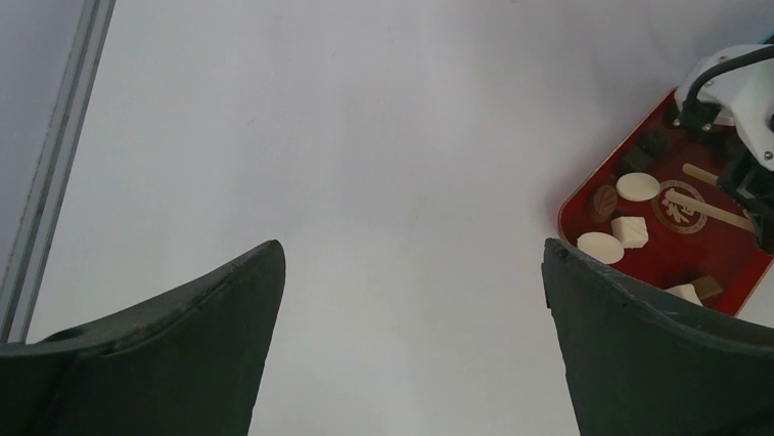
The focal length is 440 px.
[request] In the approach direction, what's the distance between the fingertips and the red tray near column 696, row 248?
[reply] 0.138 m.
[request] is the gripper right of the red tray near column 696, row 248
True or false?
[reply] False.
